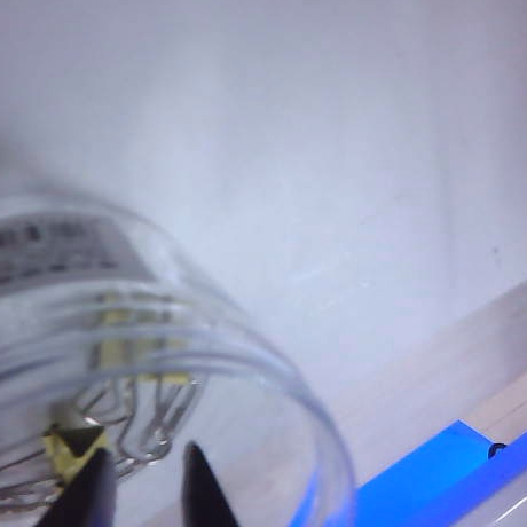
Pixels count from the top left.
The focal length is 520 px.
To bring the tool in line with the yellow clip seen at 71,449, nudge it left.
